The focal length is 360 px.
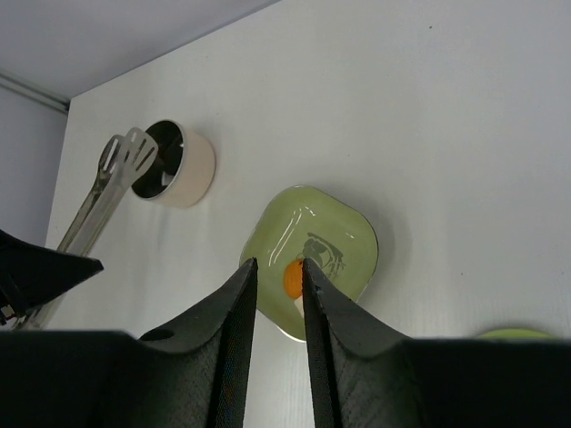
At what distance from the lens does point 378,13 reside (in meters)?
0.43

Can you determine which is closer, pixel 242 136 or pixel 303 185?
pixel 303 185

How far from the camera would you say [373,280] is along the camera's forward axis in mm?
359

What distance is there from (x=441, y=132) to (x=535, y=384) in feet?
1.20

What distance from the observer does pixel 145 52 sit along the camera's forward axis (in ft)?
2.17

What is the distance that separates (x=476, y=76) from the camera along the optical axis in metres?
0.35

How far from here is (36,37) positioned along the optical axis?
2.087ft

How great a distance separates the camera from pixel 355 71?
42.6 centimetres

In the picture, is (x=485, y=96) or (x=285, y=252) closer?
(x=485, y=96)

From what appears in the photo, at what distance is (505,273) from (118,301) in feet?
1.73

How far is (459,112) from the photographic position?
13.84 inches

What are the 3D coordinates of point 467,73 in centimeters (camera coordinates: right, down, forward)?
(18.4, -14.2, 35.6)

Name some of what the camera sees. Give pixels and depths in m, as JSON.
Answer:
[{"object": "lunch box", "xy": [191, 167], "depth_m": 0.464}]

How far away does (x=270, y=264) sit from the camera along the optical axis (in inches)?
16.47

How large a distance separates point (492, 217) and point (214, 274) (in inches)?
12.89

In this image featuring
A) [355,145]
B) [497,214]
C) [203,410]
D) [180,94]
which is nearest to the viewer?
[203,410]

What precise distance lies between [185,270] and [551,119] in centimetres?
44.8

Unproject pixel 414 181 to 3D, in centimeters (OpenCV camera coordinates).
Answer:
(13.0, -3.3, 36.0)
